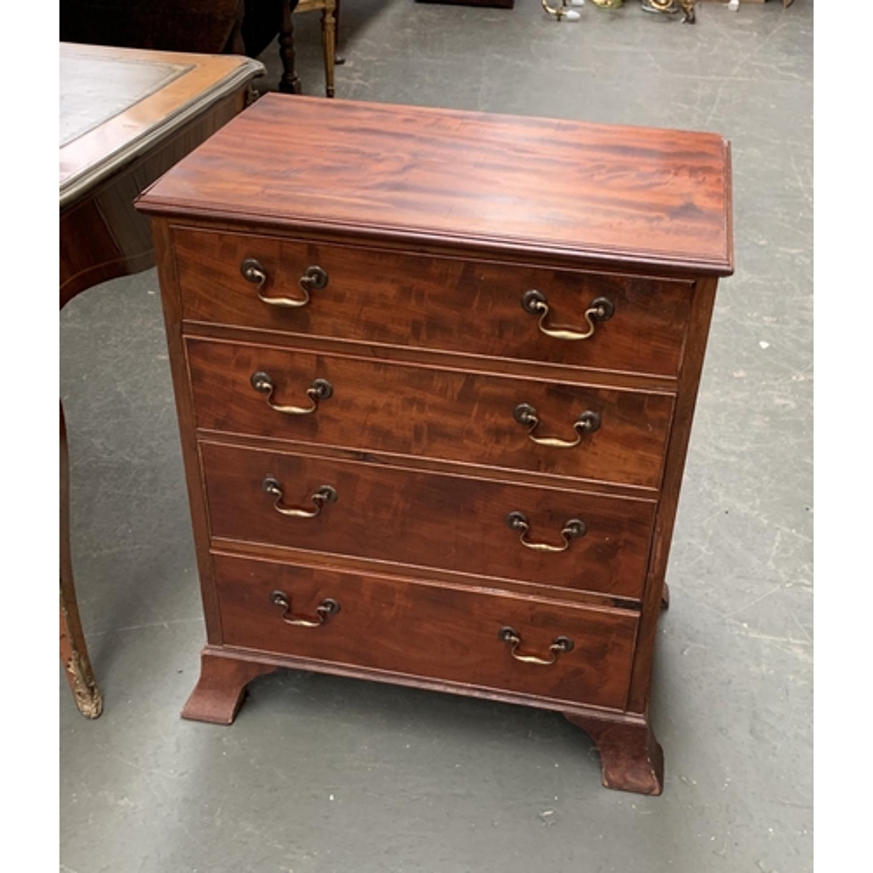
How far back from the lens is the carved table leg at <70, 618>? 1.79 m
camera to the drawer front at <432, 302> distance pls 1.53 m
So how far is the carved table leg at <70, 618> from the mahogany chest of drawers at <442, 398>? 0.56 m
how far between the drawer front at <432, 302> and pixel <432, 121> 0.33 m
